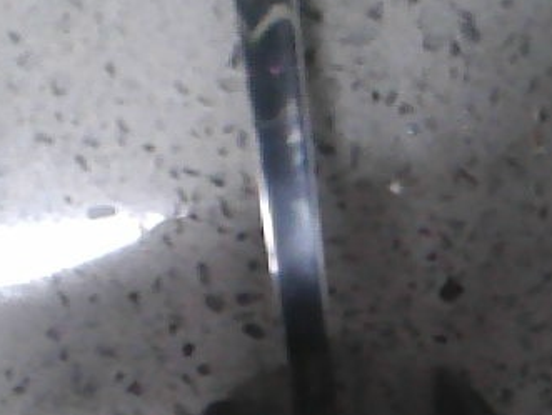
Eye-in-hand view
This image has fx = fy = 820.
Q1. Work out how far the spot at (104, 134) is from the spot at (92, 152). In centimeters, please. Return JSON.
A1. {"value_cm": 0.3}

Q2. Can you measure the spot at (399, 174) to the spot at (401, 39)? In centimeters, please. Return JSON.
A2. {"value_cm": 1.8}

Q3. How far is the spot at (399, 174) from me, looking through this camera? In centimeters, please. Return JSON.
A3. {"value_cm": 11.5}

